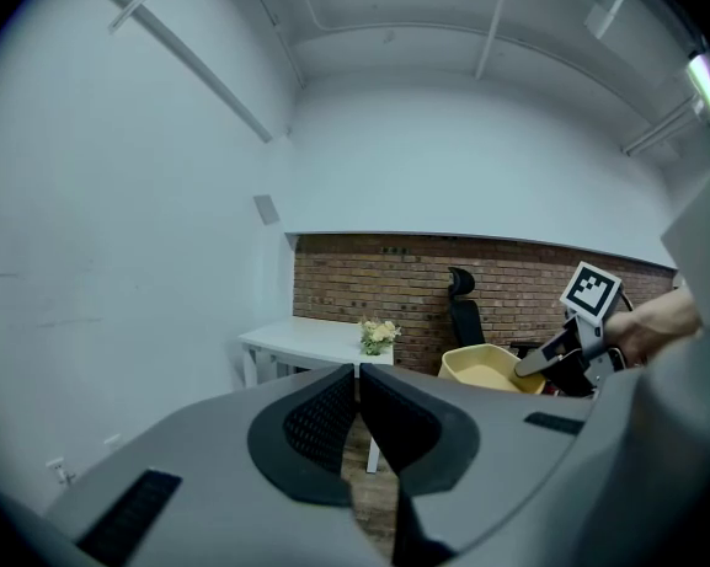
the container at column 482, row 365 z distance from camera = 27.3 centimeters
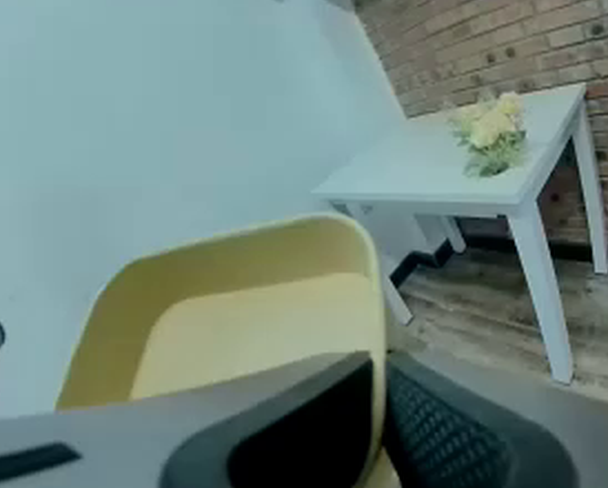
the spot at pixel column 285, row 54 z distance from camera = 131.3 centimeters
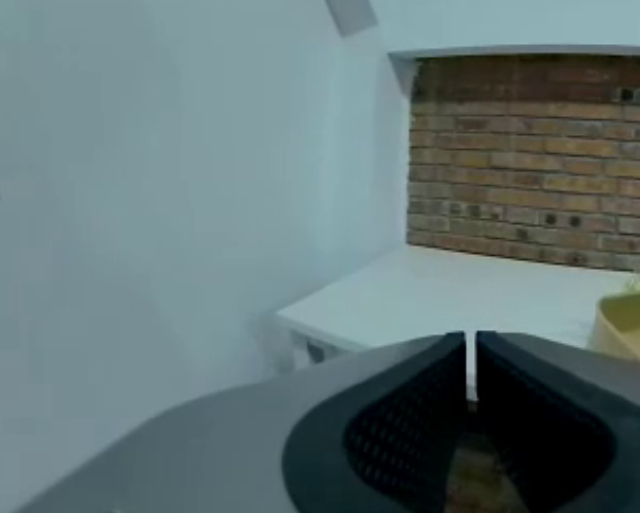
the spot at pixel column 501, row 37 z distance from camera = 64.8 centimeters
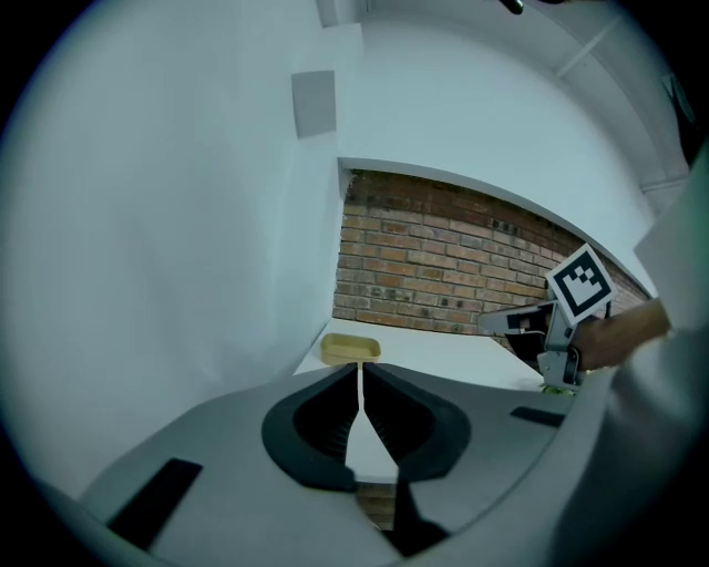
the container at column 351, row 349 z distance from camera = 51.3 centimeters
